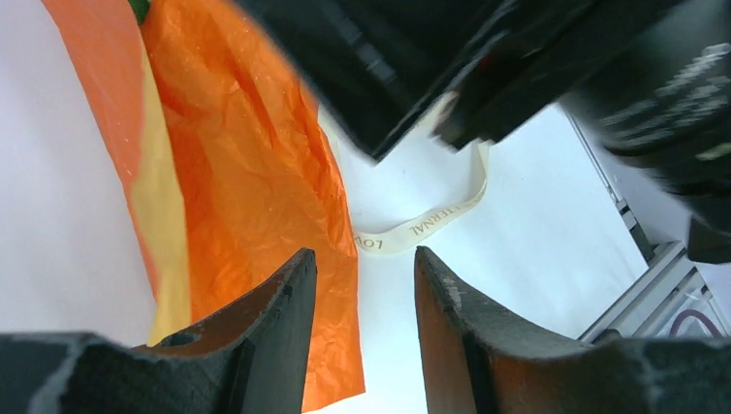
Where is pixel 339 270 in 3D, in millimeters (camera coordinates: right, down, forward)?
(-21, 51, 343)

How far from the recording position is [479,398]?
0.062 meters

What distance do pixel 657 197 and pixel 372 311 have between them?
466mm

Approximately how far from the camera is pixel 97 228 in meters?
0.299

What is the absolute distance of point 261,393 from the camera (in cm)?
7.2

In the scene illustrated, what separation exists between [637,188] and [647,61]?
1.936ft

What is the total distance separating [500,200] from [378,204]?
0.504 ft

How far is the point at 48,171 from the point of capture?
0.960ft

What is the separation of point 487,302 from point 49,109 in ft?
1.129

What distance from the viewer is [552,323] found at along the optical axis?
0.454 meters

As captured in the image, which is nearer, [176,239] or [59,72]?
[176,239]

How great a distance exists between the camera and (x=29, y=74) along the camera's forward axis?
0.304 m

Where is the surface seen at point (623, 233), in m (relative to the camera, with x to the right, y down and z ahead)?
(0.337, 0.034, 0.540)

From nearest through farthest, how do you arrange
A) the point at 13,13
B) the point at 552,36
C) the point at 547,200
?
1. the point at 552,36
2. the point at 13,13
3. the point at 547,200

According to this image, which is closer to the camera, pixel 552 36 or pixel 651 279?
pixel 552 36

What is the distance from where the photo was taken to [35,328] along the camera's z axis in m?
0.275

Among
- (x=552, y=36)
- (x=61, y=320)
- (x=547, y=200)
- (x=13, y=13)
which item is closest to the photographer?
(x=552, y=36)

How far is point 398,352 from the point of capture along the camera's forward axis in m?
0.373

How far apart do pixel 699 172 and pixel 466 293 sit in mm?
70

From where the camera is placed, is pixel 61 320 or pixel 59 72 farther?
pixel 59 72

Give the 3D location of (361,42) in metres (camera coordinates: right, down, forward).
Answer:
(-0.001, -0.039, 0.099)

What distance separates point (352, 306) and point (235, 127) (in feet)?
0.563

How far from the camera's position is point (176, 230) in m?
0.286
